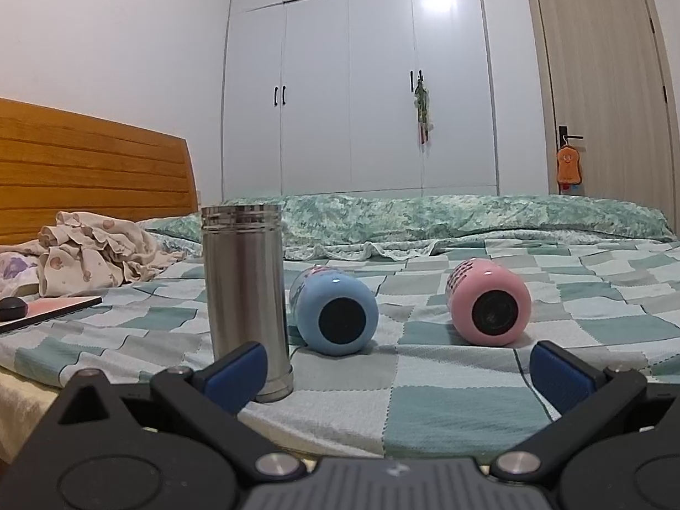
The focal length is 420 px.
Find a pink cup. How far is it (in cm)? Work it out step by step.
Position in the image: (489, 309)
Opposite edges: (447, 302), (531, 302)
Size in the image = 531 - 447 = 84 px
Real size: about 8.5 cm
Distance = focal length * real size / size in the image = 420 * 8.5 / 84 = 42.5 cm
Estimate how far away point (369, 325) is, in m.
0.403
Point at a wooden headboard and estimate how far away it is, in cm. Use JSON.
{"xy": [71, 173], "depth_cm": 118.4}
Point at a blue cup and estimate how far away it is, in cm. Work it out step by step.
Position in the image: (335, 311)
Opposite edges: (314, 350), (348, 274)
Size in the image = sqrt((348 - 314)^2 + (350 - 274)^2) = 83 px
Real size: about 8.2 cm
Distance = focal length * real size / size in the image = 420 * 8.2 / 83 = 41.5 cm
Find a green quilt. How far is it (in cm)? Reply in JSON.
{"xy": [458, 211], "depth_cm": 123.0}
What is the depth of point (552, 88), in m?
2.269
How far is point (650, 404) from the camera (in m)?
0.081
